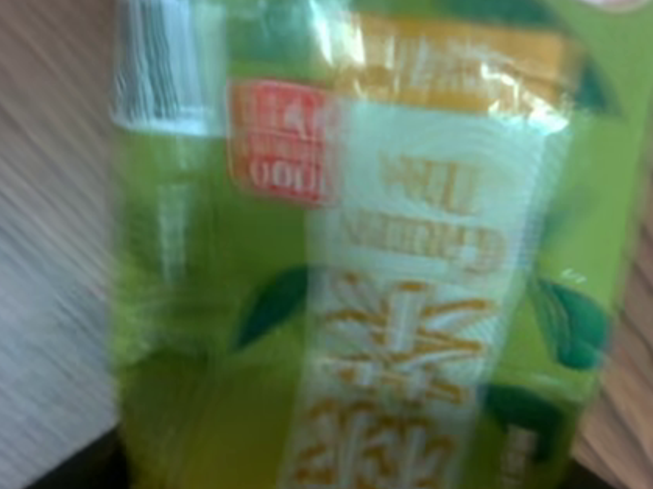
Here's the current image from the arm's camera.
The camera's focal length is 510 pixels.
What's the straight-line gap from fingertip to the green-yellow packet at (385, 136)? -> around 5.9 centimeters
